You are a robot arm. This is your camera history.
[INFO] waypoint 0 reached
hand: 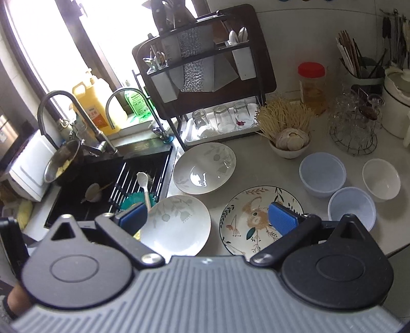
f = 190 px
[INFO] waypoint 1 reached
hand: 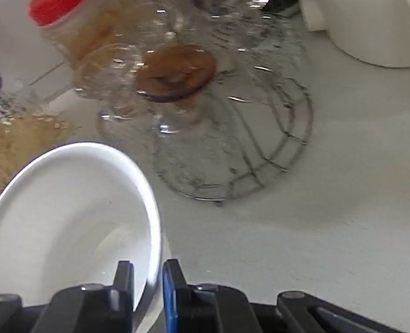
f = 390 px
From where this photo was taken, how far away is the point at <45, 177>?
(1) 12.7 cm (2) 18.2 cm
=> 2
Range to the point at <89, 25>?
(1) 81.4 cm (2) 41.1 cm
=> 2
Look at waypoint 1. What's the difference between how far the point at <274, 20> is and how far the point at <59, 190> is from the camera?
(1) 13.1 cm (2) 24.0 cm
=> 1
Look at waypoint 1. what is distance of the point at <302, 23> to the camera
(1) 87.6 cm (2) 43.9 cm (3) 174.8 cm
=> 2
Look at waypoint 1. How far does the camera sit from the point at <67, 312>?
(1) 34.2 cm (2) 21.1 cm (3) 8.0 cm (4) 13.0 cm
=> 3
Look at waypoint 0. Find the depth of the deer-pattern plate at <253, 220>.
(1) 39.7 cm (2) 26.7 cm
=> 1
